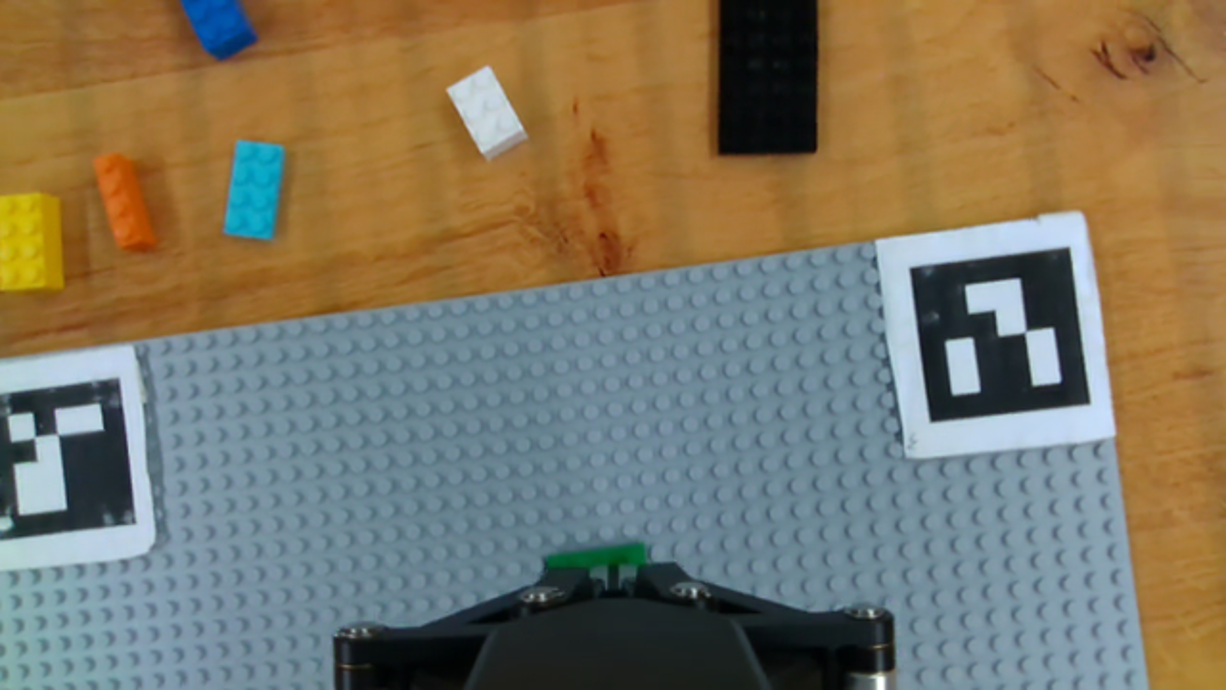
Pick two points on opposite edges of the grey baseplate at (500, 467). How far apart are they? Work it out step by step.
Actual size: about 31.0 cm
Opposite edges: (152, 467), (1115, 467)
Size in the image = 1115 - 152 = 963 px
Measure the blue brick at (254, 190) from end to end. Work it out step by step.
Actual size: about 3.1 cm
Opposite edges: (248, 236), (261, 145)
Size in the image = sqrt((261 - 248)^2 + (236 - 145)^2) = 92 px
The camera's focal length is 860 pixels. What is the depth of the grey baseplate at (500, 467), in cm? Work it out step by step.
Depth = focal length * actual size / size in the image = 860 * 31.0 / 963 = 27.7 cm
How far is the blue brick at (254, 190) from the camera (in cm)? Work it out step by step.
Depth = focal length * actual size / size in the image = 860 * 3.1 / 92 = 29.0 cm
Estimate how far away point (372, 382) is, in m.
0.286
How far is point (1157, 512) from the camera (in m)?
0.268
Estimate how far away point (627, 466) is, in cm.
27.9
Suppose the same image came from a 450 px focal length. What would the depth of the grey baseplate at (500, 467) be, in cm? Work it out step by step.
Depth = focal length * actual size / size in the image = 450 * 31.0 / 963 = 14.5 cm
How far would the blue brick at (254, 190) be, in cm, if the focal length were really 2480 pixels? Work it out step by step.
Depth = focal length * actual size / size in the image = 2480 * 3.1 / 92 = 83.6 cm
